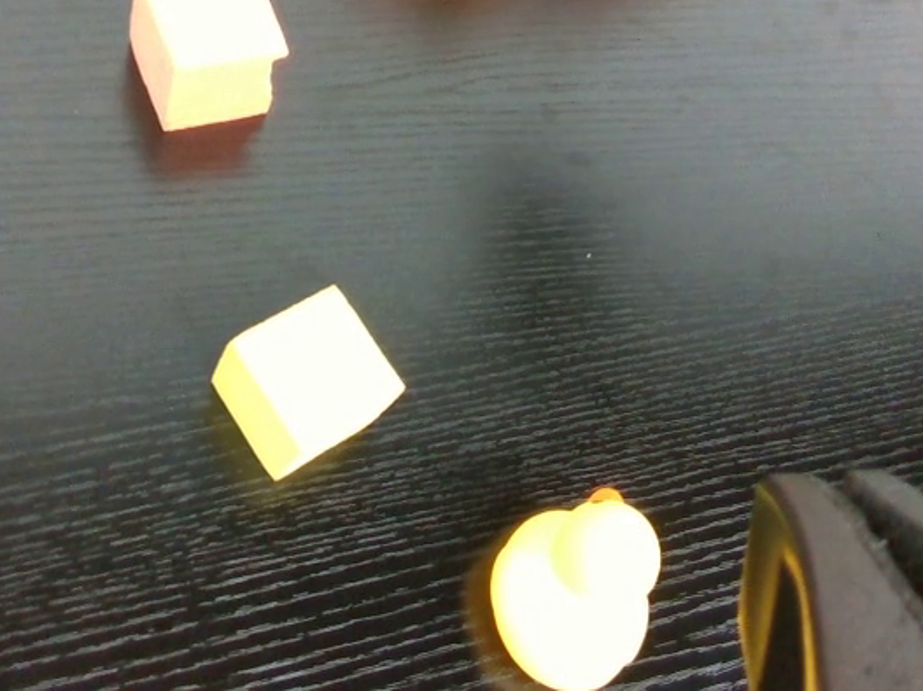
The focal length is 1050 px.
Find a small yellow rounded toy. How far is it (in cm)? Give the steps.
Position in the image: (573, 595)
Edge pixels: (492, 571), (648, 605)
Size in pixels = √((648 − 492)² + (605 − 571)²) = 160 px
True size ≈ 4.5 cm
Depth = focal length × true size / size in pixels = 1050 × 4.5 / 160 = 29.5 cm
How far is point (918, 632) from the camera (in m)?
0.079
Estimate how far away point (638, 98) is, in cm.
43.0
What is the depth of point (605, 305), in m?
0.381
